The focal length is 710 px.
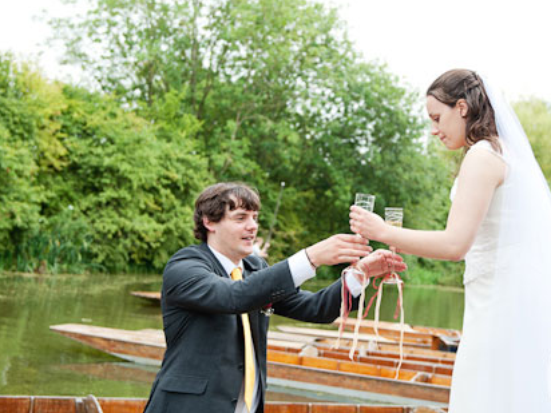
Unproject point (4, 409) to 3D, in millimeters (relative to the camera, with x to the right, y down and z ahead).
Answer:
(-1912, 1439, 5159)

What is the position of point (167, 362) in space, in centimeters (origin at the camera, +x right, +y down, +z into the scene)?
(-35, 51, 235)

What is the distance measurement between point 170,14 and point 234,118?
4580mm

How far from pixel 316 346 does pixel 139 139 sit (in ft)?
47.1

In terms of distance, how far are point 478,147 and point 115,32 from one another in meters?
25.4

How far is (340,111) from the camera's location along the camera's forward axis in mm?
27570

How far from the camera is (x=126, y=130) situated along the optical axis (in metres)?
22.1

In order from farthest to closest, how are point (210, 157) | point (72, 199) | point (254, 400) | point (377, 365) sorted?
point (210, 157) > point (72, 199) > point (377, 365) > point (254, 400)

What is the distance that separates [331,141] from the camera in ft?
89.8

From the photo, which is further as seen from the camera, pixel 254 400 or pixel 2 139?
pixel 2 139

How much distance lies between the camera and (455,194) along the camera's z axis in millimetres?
2165

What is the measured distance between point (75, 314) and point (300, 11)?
17.3 meters

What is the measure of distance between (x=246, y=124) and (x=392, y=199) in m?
6.57

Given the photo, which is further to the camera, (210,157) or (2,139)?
(210,157)

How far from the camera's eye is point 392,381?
7580mm

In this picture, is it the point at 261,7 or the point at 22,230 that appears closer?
the point at 22,230

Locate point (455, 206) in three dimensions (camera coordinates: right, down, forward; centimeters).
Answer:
(54, 0, 207)

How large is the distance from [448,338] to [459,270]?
855 inches

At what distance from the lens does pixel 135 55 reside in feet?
83.8

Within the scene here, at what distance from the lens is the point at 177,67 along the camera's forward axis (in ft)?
86.9

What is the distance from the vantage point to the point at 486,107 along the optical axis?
2241 mm

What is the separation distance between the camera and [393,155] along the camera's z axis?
1089 inches

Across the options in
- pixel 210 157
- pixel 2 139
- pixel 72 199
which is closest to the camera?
pixel 2 139
